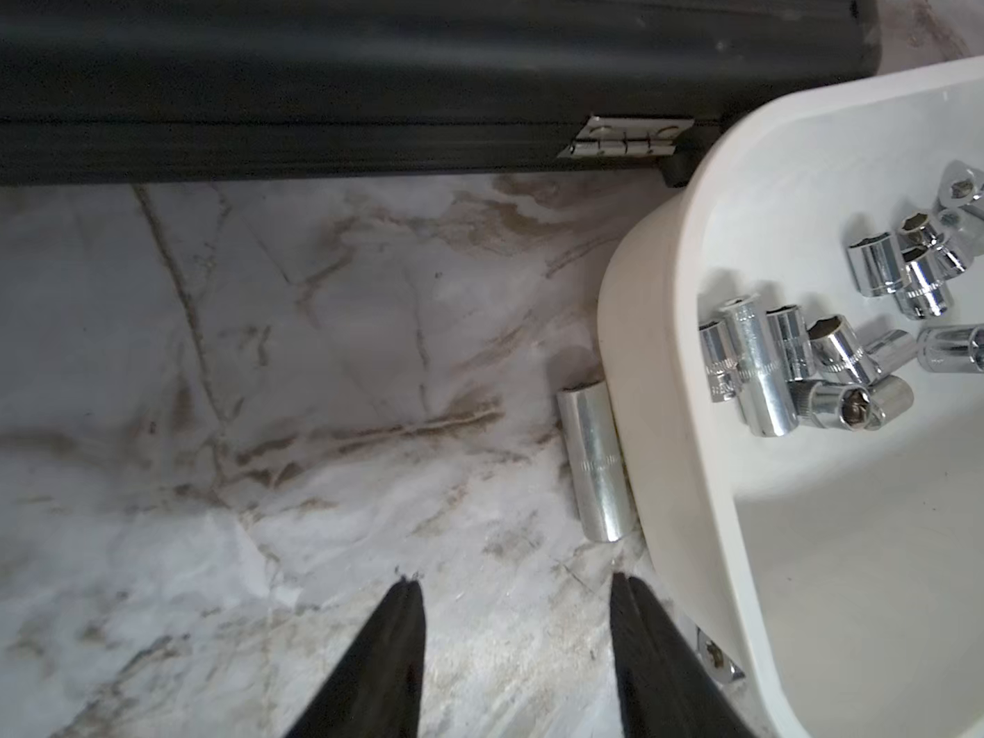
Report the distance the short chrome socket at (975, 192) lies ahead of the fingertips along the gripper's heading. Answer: About 0.146 metres along the axis.
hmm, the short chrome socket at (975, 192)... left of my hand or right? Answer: Should be right.
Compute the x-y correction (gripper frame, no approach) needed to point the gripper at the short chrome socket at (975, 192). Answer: It's 0.199 metres to the right and 0.049 metres up in the gripper's frame.
